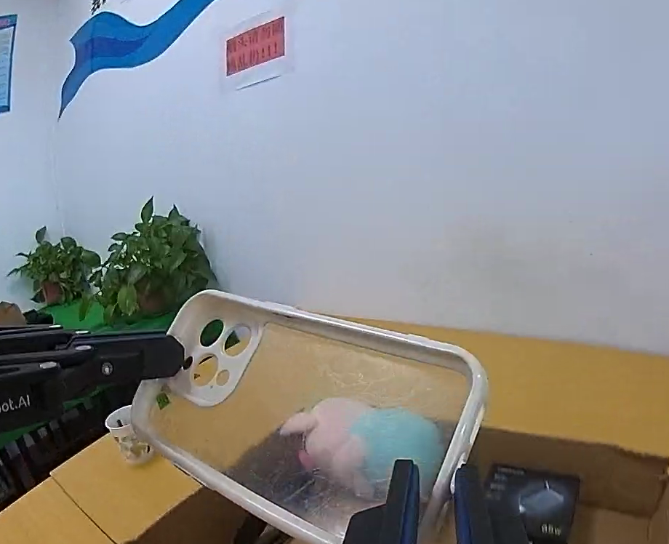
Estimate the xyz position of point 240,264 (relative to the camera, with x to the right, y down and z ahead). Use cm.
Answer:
(-29.0, -3.0, 136.1)

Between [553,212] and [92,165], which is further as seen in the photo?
[92,165]

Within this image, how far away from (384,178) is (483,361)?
1.536 feet

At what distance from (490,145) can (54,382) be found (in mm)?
868

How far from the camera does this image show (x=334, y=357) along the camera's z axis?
0.17 m

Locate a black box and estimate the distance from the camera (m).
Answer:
[531, 497], 0.368 m

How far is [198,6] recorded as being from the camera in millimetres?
1260

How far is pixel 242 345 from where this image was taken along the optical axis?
0.624ft

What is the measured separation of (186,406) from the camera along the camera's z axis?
0.597ft

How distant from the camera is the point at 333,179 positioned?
1091 millimetres

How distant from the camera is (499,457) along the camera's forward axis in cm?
44.6

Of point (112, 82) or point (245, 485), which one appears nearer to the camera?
point (245, 485)

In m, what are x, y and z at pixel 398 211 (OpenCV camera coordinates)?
(0.140, -0.139, 1.009)

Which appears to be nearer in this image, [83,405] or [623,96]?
[623,96]

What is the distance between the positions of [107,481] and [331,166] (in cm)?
83.2

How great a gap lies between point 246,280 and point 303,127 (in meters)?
0.50

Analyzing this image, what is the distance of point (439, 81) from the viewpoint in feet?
2.89

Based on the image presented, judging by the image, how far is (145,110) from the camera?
150.5cm
